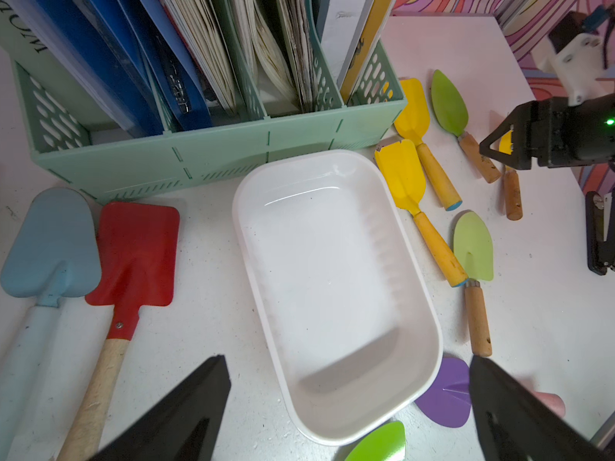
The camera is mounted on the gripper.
Is the yellow shovel located at (x=397, y=160) sitting left or right of the fingertips?
Right, that's it.
Side of the red shovel located at (x=138, y=229) with respect to the end effector: left or right?
Left, judging by the image.
How far should I advance the hand so its fingertips are level with the yellow shovel located at (x=397, y=160) (millimetres)?
Around 309 millimeters to go.
